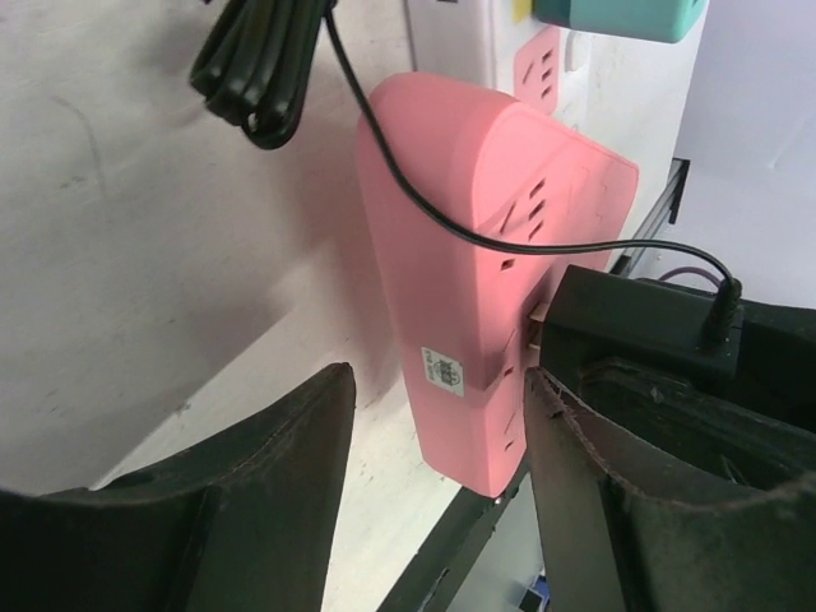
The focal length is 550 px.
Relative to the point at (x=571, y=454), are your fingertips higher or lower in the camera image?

Higher

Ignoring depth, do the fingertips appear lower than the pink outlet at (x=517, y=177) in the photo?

Yes

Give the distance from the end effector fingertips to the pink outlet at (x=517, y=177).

Approximately 57 millimeters

